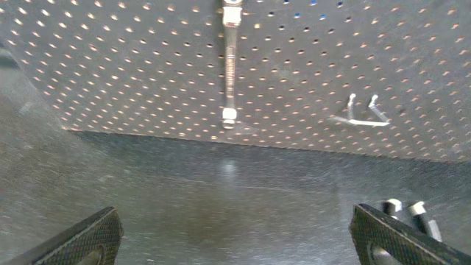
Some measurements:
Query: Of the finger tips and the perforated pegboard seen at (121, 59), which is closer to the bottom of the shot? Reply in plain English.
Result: The finger tips are nearer the bottom of the shot than the perforated pegboard seen at (121, 59).
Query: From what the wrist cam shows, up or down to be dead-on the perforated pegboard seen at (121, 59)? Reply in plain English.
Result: The answer is up.
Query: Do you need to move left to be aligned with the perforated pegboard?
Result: yep
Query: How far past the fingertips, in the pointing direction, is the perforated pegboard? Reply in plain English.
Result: Roughly 22.8 cm ahead of the tips.
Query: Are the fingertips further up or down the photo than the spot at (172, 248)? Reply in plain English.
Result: The fingertips are further up in the photo.
